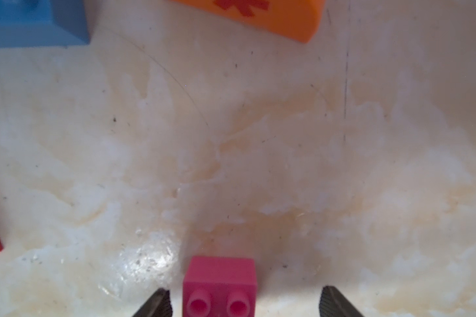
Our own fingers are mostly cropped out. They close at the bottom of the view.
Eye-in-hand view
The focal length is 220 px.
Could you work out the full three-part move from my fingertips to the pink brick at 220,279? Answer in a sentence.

Head 1.1 cm to the left, 0.9 cm up and 0.5 cm forward.

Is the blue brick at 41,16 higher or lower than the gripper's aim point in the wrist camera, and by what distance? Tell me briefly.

About 10.2 cm up.

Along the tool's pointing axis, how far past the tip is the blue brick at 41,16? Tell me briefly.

Close to 3.1 cm.

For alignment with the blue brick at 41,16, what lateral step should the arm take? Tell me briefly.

Just about 7.3 cm to the left.

